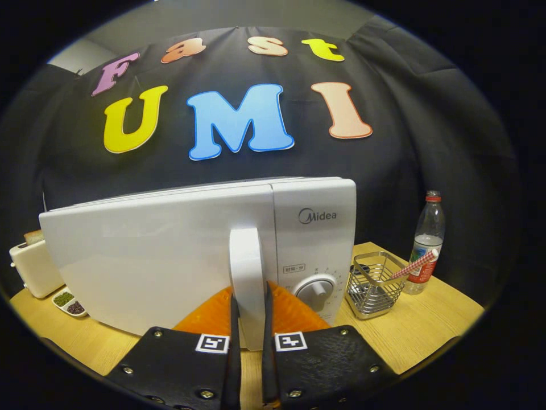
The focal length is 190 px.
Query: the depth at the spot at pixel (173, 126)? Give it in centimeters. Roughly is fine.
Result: about 51 centimeters
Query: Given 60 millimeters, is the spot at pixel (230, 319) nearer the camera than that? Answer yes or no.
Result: no
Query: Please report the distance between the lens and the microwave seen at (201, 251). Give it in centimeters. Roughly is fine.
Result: about 12 centimeters
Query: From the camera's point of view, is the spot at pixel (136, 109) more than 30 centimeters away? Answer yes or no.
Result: yes
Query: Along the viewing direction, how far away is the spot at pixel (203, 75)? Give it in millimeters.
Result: about 509 millimeters
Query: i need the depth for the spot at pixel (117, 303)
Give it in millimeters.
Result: about 120 millimeters
